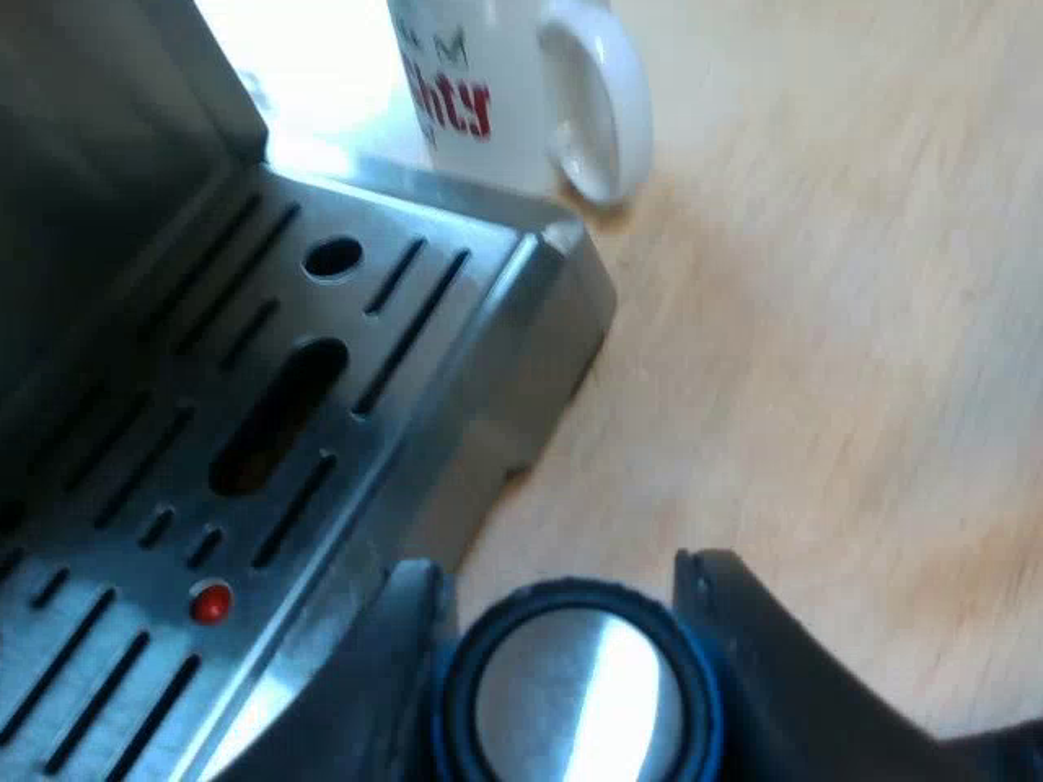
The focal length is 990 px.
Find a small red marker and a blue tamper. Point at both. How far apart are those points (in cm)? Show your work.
Small red marker: at (209, 603), depth ≈ 24.5 cm
Blue tamper: at (571, 693), depth ≈ 8.8 cm
Difference in the image plane ≈ 8.6 cm
Depth difference = 24.5 - 8.8 = 15.7 cm
Total distance = √(difference in the image plane² + depth difference²) = √(8.6² + 15.7²) = 17.9 cm
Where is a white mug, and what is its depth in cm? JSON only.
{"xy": [506, 82], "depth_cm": 34.9}
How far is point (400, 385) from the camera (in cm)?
27.7
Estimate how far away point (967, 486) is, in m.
0.300
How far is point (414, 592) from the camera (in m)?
0.107
